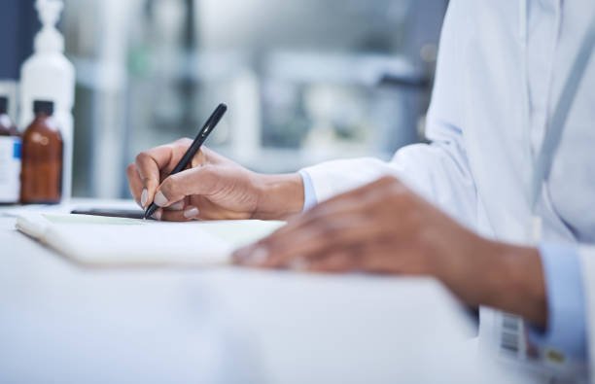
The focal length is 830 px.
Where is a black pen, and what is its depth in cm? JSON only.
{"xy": [193, 148], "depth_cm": 94.6}
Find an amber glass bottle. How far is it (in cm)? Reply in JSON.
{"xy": [42, 157], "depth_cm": 114.1}
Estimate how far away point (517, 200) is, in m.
0.824
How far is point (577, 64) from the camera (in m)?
0.802
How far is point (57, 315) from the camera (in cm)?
48.4
